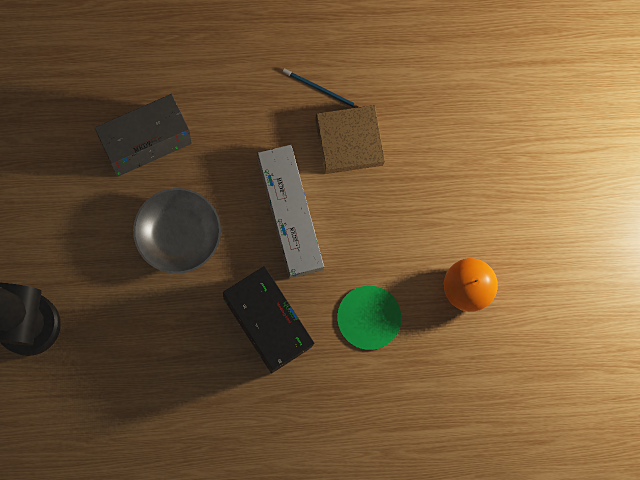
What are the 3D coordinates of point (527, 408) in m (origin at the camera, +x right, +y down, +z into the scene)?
(0.304, 0.247, 1.677)

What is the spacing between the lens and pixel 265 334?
1591 mm

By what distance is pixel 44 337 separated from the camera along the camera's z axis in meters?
1.614

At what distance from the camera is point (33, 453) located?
1.618 metres

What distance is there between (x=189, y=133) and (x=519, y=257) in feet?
1.718

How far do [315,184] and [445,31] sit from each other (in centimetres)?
31.8

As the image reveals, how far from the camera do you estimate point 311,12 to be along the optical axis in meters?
1.765

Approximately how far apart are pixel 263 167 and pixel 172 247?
0.178m

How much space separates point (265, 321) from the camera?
1595 millimetres

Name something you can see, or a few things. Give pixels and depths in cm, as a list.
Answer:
- box [350,139]: 170.2 cm

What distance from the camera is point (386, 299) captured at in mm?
1688

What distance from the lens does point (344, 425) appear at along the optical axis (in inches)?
65.14

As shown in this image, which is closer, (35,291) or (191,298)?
(35,291)

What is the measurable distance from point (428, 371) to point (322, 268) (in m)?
0.217

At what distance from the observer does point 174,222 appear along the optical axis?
5.536 ft

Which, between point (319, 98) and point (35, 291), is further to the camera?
point (319, 98)

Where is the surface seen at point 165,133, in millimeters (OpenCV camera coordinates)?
(-221, -152, 1635)

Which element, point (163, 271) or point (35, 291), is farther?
point (163, 271)
